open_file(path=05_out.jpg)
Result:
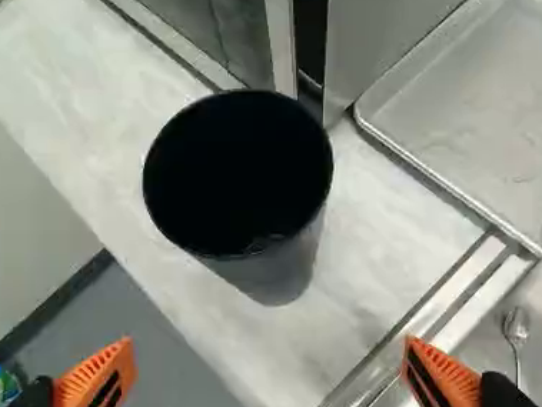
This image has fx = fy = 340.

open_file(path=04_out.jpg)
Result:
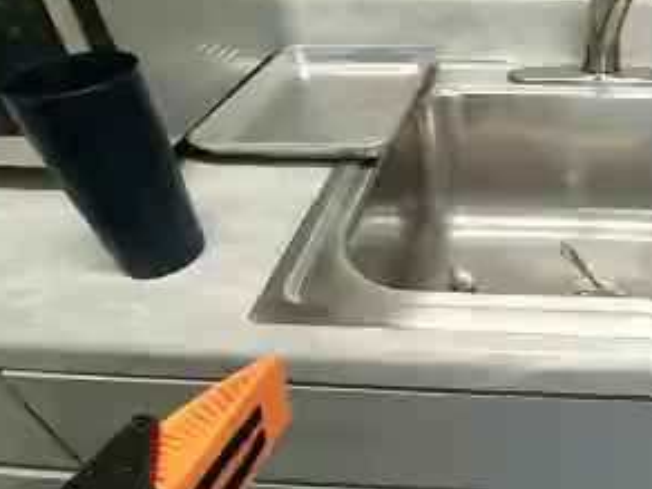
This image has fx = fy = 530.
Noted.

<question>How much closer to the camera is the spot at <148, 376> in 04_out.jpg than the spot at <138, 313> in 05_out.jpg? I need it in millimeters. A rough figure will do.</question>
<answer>687</answer>
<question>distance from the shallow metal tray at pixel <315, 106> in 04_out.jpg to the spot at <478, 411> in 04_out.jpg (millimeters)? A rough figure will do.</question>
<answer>487</answer>
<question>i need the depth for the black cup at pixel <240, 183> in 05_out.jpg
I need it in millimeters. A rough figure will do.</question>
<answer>244</answer>
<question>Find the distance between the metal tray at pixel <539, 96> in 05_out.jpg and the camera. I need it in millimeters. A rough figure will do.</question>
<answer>365</answer>
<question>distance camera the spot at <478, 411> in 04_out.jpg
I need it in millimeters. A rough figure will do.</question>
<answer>420</answer>
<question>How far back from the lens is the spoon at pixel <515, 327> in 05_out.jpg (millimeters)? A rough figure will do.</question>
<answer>448</answer>
